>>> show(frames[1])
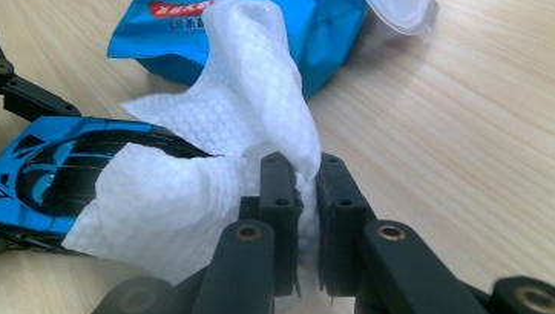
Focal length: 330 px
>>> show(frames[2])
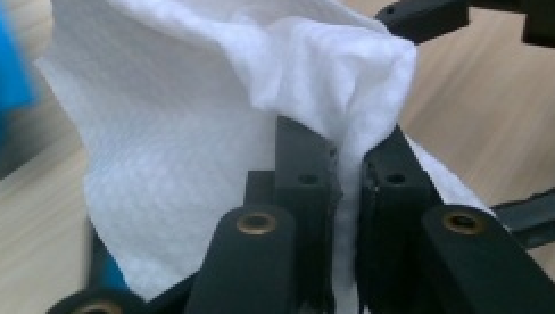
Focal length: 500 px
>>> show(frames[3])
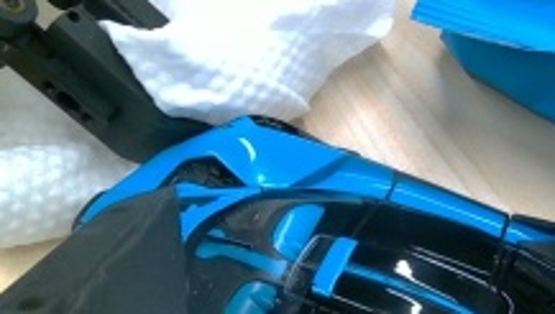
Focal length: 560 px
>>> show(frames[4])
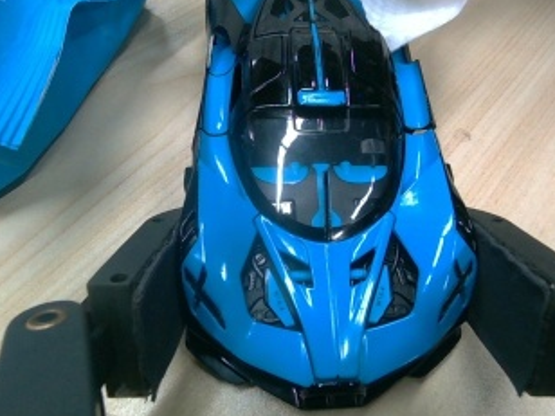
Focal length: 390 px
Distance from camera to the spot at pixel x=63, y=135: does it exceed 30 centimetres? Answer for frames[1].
Nope.
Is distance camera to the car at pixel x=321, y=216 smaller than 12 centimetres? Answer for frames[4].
Yep.
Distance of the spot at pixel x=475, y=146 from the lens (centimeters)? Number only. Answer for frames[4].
13.1
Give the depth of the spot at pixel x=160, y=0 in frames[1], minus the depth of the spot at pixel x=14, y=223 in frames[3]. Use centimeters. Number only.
3.5
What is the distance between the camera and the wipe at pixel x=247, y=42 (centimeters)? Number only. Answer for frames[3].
13.7
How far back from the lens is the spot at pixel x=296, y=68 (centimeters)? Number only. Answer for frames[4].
9.9
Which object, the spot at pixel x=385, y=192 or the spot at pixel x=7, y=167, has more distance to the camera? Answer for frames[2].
spot at pixel x=7, y=167
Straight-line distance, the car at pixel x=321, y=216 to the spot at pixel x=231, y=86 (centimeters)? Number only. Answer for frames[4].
4.7
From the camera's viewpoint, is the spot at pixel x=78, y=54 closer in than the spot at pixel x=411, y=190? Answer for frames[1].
Nope.
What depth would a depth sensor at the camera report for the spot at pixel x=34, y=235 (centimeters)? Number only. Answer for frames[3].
14.2
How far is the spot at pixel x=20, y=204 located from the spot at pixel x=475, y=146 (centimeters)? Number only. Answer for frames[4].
14.6
